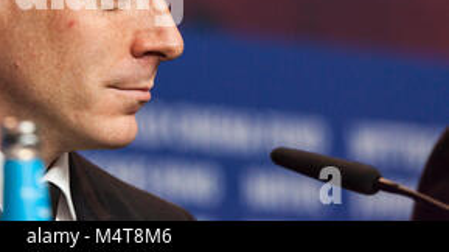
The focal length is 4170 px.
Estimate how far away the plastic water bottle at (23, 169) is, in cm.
231.8
